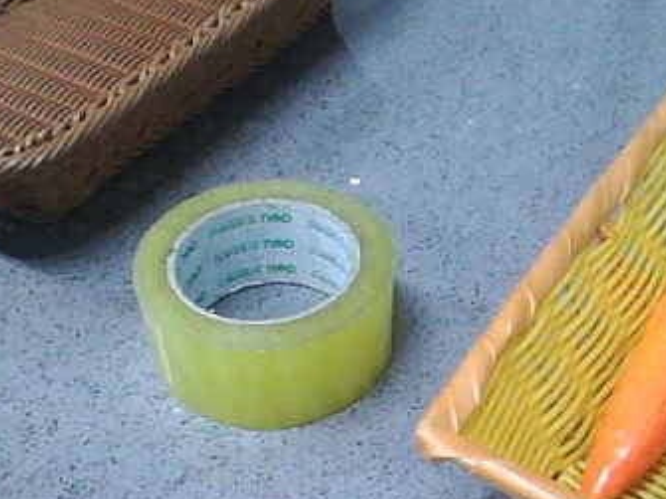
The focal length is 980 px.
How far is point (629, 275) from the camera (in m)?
0.412
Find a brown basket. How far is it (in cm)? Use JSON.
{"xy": [6, 70], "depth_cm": 59.7}
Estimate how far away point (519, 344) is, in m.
0.357
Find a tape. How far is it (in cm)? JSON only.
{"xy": [295, 368], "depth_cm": 38.9}
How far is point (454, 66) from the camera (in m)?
0.601
